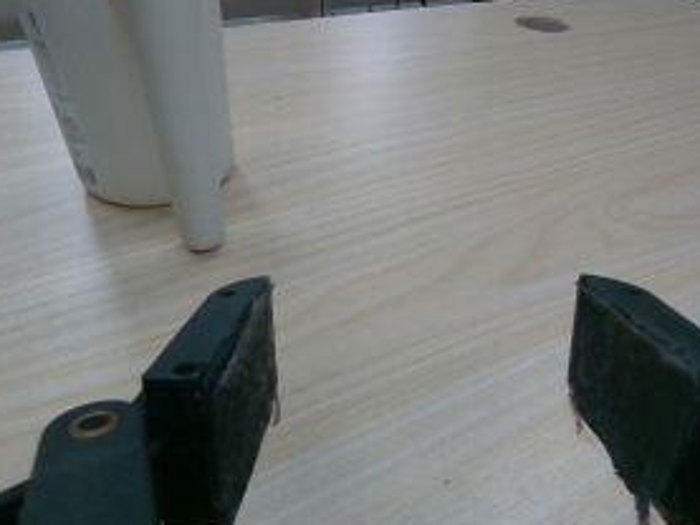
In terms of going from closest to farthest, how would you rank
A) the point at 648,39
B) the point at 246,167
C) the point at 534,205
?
the point at 534,205
the point at 246,167
the point at 648,39

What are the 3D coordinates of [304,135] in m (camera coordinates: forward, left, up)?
(0.300, 0.024, 0.069)

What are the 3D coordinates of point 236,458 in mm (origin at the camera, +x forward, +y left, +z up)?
(80, 16, -28)

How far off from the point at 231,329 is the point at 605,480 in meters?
0.117

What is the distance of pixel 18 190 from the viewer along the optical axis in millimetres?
251

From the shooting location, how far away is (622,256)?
22.2cm

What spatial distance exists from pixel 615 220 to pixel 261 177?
164mm

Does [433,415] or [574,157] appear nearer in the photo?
[433,415]

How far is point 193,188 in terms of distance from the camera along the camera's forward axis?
0.197 meters

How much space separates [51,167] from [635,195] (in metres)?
0.280

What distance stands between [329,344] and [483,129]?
0.187 metres

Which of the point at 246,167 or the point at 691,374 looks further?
the point at 246,167

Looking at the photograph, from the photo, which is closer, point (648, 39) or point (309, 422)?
point (309, 422)

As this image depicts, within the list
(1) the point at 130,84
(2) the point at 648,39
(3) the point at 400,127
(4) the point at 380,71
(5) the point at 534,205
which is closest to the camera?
(1) the point at 130,84

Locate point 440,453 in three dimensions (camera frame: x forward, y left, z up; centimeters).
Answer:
(15.0, -2.5, -5.3)

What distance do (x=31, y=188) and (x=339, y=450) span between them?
0.193 metres

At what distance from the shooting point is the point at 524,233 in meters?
0.233

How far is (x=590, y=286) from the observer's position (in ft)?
0.308

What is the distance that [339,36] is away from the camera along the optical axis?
44.2cm

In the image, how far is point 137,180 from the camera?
0.230m

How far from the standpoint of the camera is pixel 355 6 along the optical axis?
170.7cm

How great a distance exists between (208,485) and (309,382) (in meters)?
0.097

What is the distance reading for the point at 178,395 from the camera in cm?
6.9
